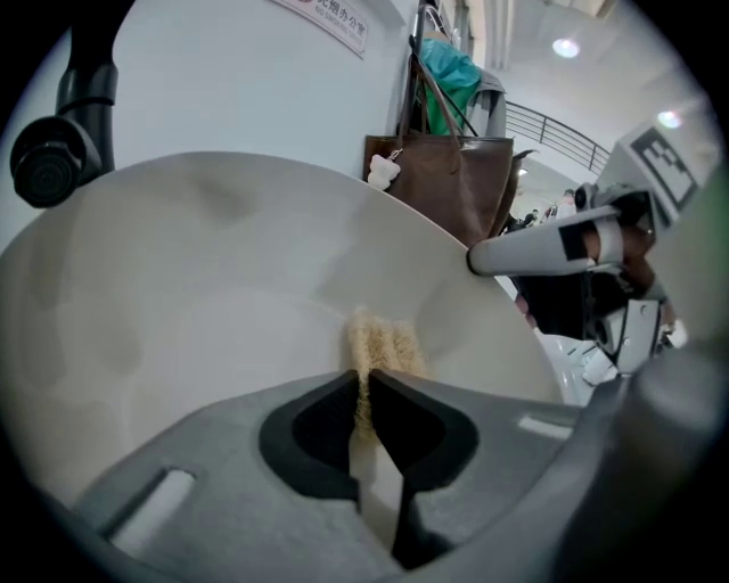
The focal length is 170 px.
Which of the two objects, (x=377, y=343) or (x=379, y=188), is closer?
(x=377, y=343)

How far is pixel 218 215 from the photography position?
0.101 meters

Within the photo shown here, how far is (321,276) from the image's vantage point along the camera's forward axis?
139 mm

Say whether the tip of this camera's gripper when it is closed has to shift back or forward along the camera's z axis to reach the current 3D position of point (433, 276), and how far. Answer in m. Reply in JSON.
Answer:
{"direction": "forward", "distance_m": 0.021}

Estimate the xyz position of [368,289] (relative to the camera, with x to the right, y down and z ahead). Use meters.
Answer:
(0.003, 0.000, 0.141)

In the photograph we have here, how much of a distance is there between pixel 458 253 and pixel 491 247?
0.026 meters

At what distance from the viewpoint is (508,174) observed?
0.233 m

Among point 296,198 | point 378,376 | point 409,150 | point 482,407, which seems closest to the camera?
point 482,407

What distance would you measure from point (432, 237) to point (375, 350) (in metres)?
0.097

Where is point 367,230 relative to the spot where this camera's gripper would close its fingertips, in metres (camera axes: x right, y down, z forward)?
(-0.006, -0.102, 0.026)

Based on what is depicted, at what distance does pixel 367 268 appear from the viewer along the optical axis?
14.0 centimetres

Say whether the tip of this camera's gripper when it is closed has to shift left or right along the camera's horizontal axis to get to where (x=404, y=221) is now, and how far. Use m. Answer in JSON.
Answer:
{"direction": "right", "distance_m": 0.024}

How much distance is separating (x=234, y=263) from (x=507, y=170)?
0.437m

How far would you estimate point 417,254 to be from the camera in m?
0.133

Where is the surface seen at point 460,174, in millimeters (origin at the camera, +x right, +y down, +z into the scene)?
(187, -224, 273)

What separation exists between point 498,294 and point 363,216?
0.119 metres

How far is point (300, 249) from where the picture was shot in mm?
134

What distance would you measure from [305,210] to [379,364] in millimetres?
133

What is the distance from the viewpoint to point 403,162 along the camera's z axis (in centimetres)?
34.2

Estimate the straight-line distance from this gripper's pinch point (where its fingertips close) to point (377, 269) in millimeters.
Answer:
76

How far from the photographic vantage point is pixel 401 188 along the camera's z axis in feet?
1.176

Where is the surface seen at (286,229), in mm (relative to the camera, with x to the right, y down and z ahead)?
(-63, -49, 128)

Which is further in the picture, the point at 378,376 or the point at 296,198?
the point at 296,198

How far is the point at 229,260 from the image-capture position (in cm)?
11.4

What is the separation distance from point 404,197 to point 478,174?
0.535 ft

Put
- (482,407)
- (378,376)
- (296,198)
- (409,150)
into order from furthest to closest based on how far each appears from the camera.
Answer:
(409,150), (296,198), (378,376), (482,407)

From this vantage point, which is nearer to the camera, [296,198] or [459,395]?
[459,395]
